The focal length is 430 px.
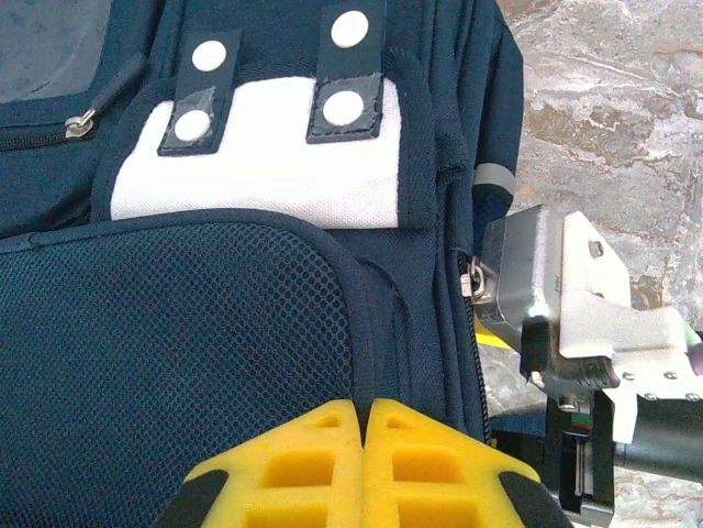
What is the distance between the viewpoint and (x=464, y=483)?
61 mm

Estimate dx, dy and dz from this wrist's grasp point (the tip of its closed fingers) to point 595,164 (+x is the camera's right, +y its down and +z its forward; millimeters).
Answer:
(183, -109, 228)

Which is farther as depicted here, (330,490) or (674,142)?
(674,142)

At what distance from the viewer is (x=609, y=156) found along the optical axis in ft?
1.055

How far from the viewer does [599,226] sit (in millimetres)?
319

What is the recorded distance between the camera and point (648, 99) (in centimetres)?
32.5

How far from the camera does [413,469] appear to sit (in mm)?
72

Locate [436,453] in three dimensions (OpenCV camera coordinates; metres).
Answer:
(0.015, 0.031, 0.071)

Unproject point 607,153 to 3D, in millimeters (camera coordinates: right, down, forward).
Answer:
(195, -83, 321)

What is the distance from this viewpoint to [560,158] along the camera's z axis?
1.046 ft

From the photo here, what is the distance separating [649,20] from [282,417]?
1.305 feet

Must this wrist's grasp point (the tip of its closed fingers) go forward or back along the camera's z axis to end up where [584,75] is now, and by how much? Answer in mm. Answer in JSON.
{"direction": "forward", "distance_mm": 229}

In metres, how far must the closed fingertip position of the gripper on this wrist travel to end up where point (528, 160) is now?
0.283

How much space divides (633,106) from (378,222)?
0.312 metres

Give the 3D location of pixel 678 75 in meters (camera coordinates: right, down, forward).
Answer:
(0.253, -0.144, 0.327)

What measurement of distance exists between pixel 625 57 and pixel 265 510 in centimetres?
39.5

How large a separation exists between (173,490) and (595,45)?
1.270 feet

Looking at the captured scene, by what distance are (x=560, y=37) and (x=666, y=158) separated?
12.2 centimetres

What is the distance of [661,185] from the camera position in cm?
32.4

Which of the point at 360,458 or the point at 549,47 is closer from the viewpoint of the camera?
the point at 360,458

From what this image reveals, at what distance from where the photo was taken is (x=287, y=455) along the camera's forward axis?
0.071 m

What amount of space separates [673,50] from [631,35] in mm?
35

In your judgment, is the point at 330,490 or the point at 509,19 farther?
the point at 509,19

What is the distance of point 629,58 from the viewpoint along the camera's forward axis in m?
0.325
